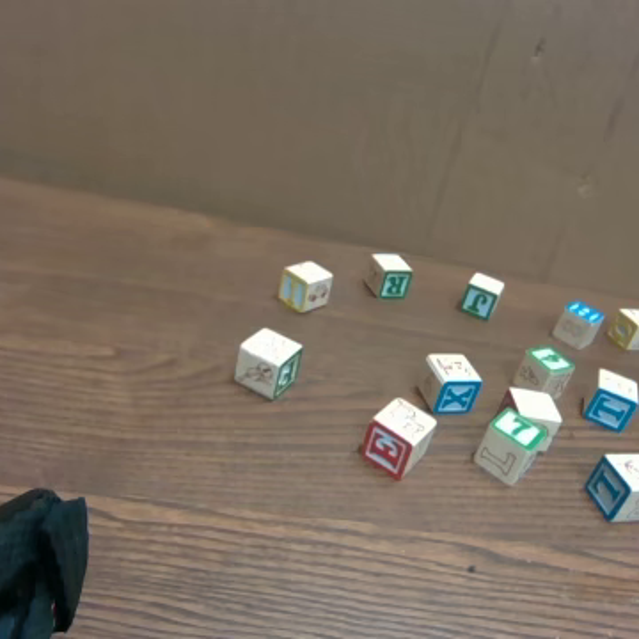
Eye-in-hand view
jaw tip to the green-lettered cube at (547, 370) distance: 0.365 m
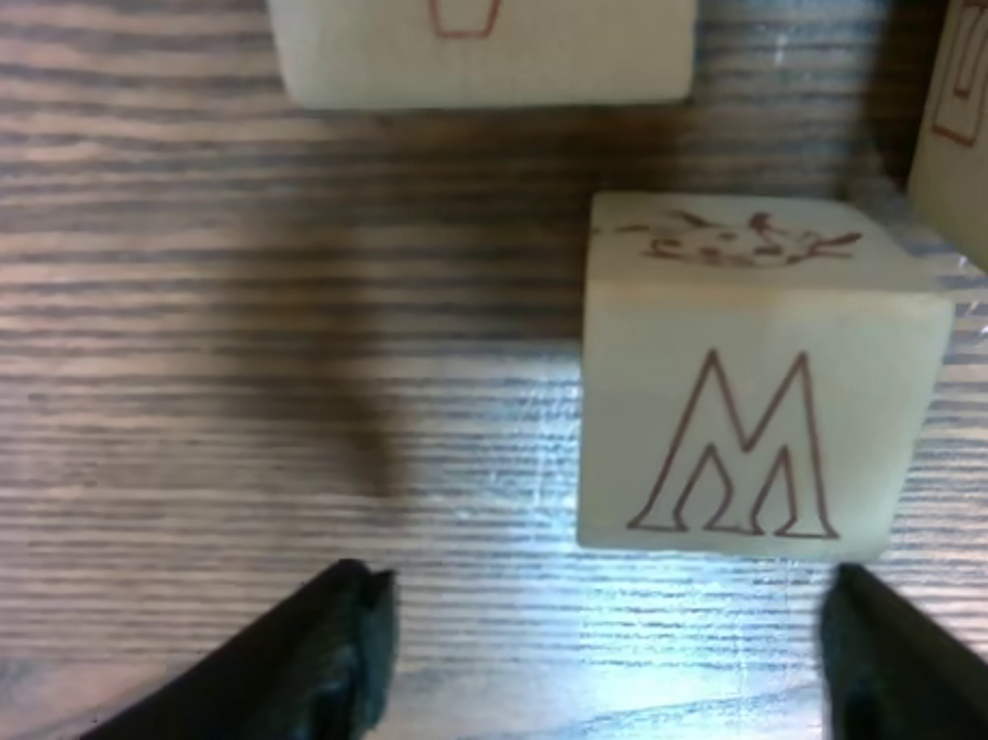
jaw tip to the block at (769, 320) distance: 0.054 m
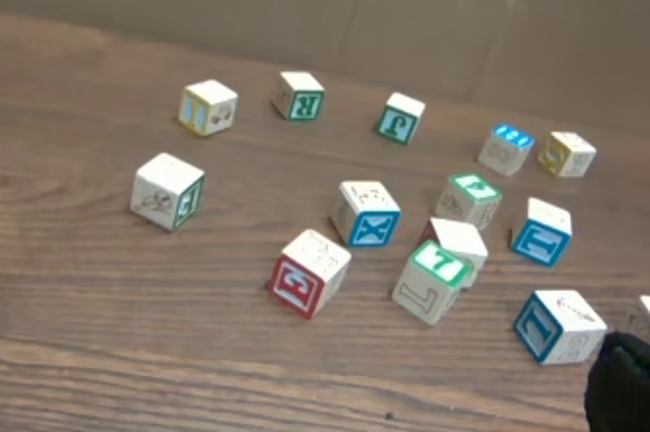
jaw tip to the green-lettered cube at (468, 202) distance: 0.367 m
